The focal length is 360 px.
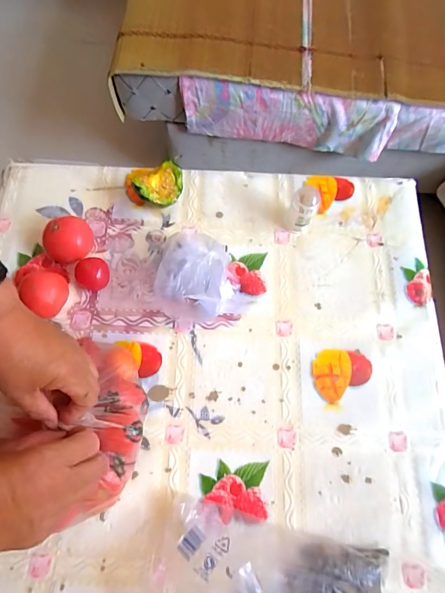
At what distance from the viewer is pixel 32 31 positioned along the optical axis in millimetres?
1518

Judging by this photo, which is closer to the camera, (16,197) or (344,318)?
(344,318)

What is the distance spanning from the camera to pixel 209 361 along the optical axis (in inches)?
19.97

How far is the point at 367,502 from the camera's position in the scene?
0.45 metres

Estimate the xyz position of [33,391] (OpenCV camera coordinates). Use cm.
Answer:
(-16.4, 8.3, 31.0)

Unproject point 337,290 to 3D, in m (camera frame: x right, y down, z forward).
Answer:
(0.177, -0.009, 0.547)

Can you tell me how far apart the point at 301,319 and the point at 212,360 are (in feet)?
0.47

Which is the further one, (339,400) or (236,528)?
(339,400)

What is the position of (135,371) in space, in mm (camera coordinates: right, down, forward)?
(-115, 100, 476)

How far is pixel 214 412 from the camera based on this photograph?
48.3 centimetres

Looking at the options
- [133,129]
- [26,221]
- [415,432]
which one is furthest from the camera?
[133,129]

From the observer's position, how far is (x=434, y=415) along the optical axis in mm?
493

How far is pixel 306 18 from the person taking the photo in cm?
82.4

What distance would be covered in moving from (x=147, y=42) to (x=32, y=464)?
2.889 ft

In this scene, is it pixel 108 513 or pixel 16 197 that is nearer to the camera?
pixel 108 513

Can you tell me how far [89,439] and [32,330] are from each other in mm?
107

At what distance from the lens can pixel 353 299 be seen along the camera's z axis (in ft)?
1.77

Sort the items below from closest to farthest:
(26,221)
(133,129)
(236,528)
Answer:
1. (236,528)
2. (26,221)
3. (133,129)

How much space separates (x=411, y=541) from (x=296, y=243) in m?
0.43

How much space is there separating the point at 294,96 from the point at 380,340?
1.839 feet

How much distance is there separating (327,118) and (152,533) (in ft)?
2.78

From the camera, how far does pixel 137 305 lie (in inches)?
20.78

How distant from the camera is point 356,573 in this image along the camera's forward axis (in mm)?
404
